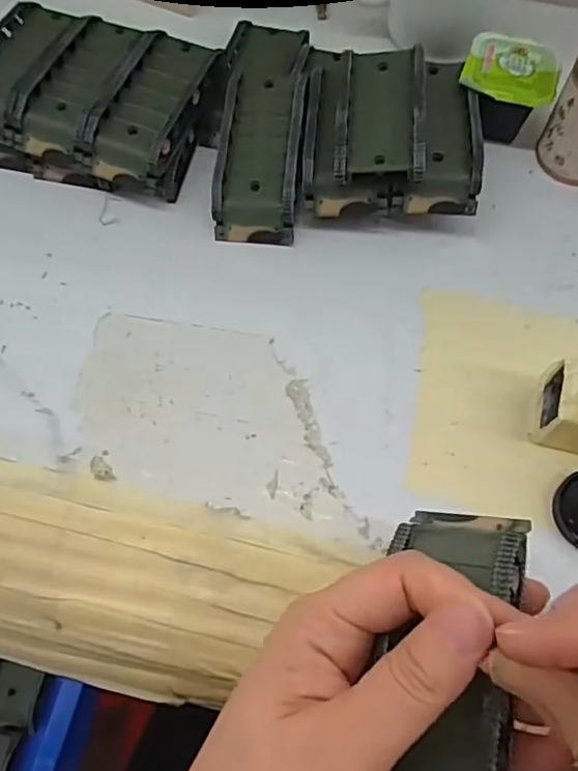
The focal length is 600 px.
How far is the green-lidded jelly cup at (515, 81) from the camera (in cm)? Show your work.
Edges: (508, 35), (508, 144)
Physical size ~ 6.1 cm
Size in pixels = 144 - 35 = 109 px
Distance = focal length * physical size / size in pixels = 600 * 6.1 / 109 = 33.6 cm
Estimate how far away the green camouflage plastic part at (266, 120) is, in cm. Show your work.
Edges: (268, 28), (250, 243)
Physical size ~ 12.2 cm
Size in pixels = sqrt((268 - 250)**2 + (243 - 28)**2) = 216 px
Distance = focal length * physical size / size in pixels = 600 * 12.2 / 216 = 33.9 cm
